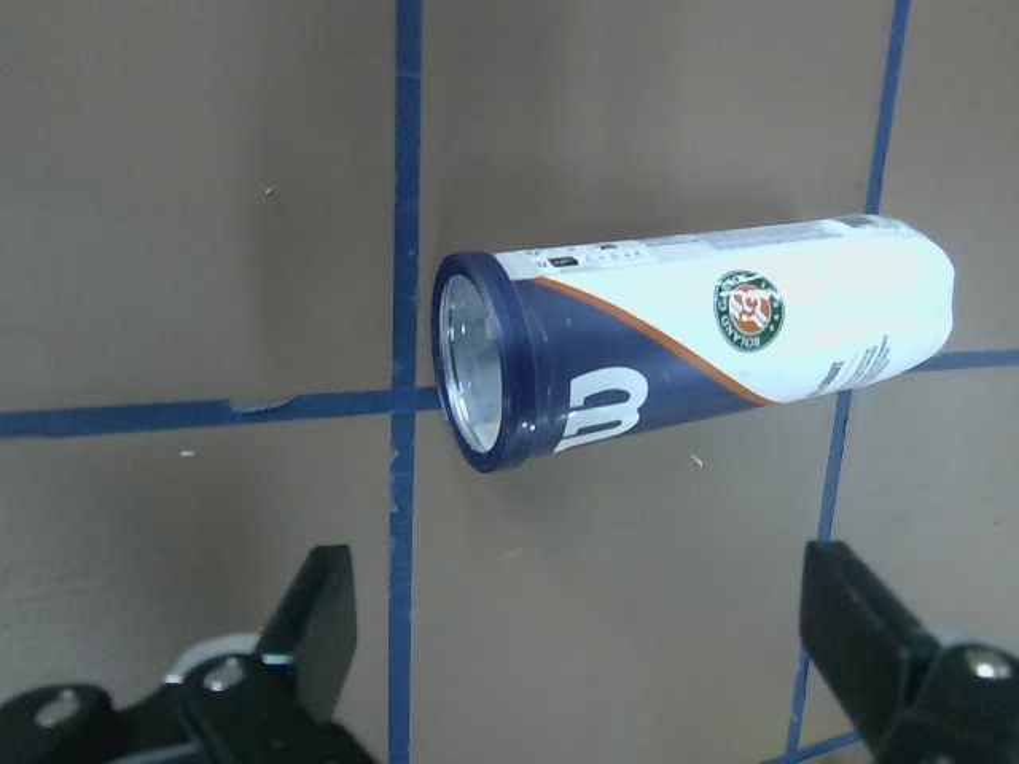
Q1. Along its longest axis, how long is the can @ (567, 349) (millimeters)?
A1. Around 213 millimeters

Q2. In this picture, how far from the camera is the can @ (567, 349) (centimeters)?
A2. Around 23.4 centimeters

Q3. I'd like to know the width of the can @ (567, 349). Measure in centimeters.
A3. Around 6.7 centimeters

